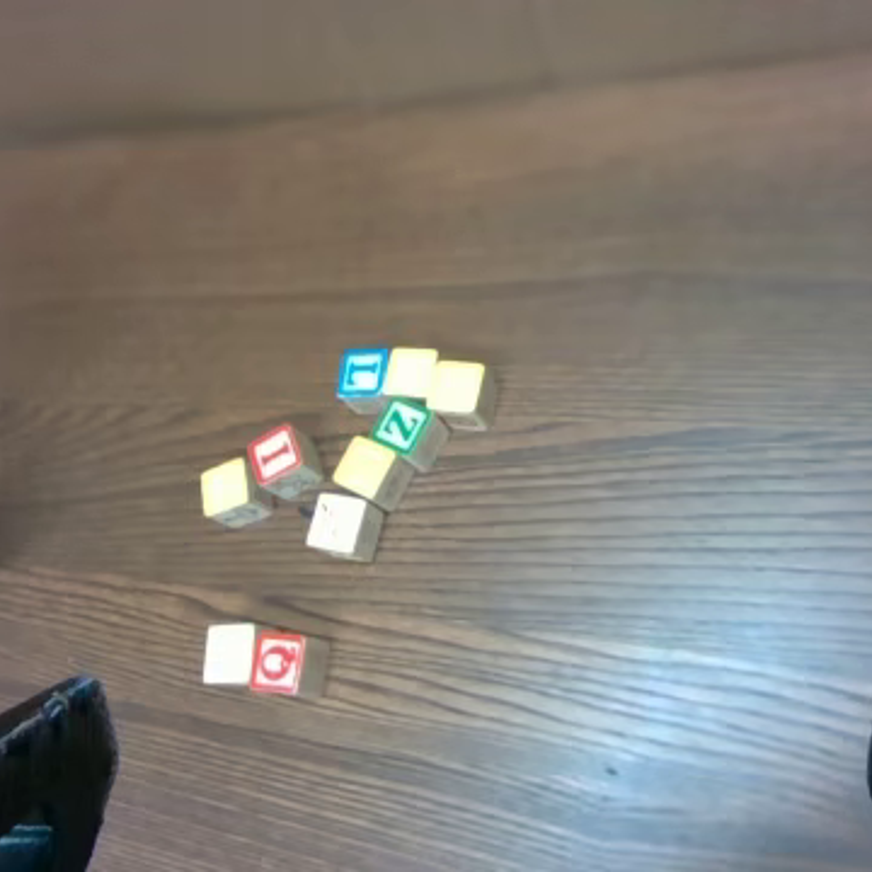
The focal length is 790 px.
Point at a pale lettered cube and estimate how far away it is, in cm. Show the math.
Position in the image: (345, 521)
Endpoints: (312, 516), (379, 536)
Apparent size = sqrt((379 - 312)^2 + (536 - 516)^2) = 70 px
True size ≈ 3.9 cm
Distance = focal length * true size / apparent size = 790 * 3.9 / 70 = 44.0 cm
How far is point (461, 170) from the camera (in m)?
0.547
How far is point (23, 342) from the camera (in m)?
0.619
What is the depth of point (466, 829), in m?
0.388
